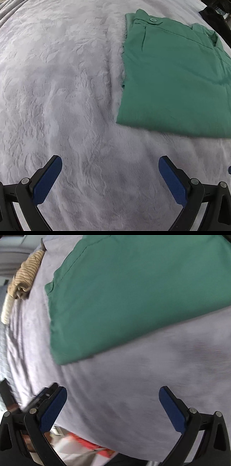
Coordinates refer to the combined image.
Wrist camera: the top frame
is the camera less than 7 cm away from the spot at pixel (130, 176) no
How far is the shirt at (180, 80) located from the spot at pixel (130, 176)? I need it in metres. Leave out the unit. 0.180
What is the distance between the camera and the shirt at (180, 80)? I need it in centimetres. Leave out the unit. 18.1
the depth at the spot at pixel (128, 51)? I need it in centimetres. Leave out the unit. 18.9
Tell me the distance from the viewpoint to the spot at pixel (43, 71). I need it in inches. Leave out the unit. 7.0
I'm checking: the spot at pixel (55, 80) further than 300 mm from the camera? no
